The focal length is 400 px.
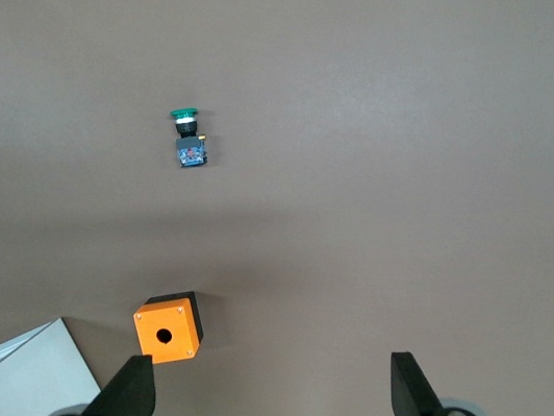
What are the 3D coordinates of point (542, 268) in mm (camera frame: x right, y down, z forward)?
(408, 93, 593)

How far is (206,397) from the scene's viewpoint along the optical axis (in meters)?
0.651

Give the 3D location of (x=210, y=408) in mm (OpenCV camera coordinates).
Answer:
(-107, 325, 654)

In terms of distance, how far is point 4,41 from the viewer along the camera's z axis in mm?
581

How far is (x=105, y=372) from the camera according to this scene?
2.131 ft

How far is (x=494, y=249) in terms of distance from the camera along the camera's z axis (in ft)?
1.944

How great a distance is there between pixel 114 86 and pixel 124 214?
18.4 cm

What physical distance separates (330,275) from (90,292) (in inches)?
14.57

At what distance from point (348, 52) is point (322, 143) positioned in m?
0.130

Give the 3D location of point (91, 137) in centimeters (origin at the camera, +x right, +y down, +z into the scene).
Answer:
(-26.8, -10.2, 59.6)

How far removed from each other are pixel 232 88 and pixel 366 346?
0.441 m

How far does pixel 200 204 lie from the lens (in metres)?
0.604

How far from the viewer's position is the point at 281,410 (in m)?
0.650

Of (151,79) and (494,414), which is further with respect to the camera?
(494,414)

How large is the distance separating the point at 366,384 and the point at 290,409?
5.12 inches

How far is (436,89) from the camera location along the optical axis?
56.1cm

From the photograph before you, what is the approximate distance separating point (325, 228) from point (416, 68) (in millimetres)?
263

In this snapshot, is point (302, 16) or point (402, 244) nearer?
point (302, 16)

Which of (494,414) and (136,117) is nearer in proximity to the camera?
(136,117)

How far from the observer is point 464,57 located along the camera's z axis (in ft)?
1.815

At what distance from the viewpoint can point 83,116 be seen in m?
0.592
